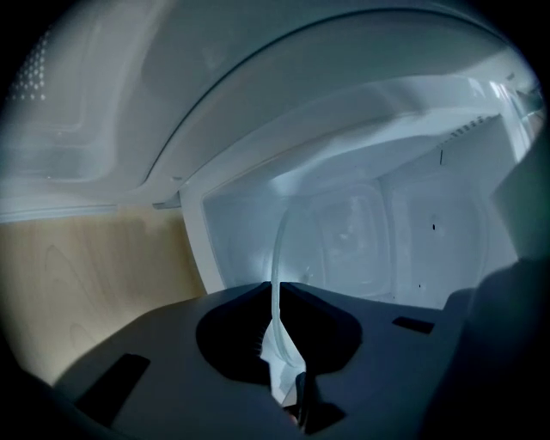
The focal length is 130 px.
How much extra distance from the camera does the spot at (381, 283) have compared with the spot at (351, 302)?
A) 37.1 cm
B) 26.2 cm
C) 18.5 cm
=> C
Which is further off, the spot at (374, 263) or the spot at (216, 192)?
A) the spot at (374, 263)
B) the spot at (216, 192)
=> A
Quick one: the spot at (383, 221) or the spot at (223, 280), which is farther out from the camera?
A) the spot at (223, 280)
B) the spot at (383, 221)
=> B
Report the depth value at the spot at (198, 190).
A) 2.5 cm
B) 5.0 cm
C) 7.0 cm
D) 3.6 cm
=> C
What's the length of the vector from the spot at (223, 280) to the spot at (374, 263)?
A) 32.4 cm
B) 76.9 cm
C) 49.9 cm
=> A
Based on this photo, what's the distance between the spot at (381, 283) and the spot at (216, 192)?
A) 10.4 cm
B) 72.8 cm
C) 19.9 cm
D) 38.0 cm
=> D
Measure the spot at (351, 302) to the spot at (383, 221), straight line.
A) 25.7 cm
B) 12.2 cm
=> A
